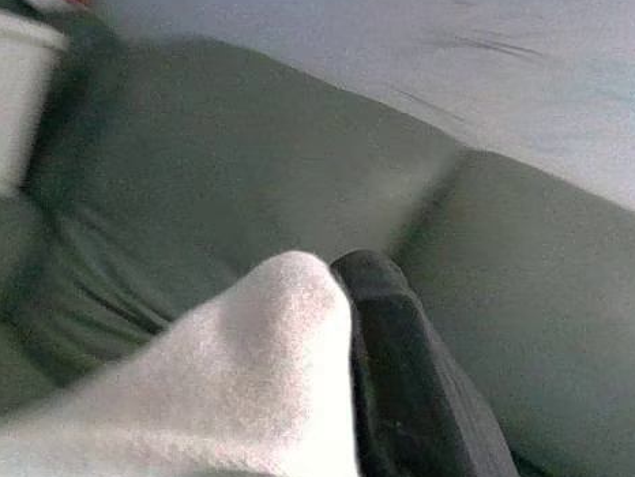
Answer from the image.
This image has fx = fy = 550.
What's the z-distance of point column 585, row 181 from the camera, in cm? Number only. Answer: 84.6
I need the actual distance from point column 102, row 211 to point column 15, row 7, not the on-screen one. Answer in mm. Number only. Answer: 517
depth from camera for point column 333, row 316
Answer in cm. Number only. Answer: 7.0
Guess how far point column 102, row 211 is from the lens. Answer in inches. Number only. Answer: 31.4
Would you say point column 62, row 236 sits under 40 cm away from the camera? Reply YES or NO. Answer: NO
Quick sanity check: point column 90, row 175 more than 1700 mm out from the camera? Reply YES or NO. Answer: NO
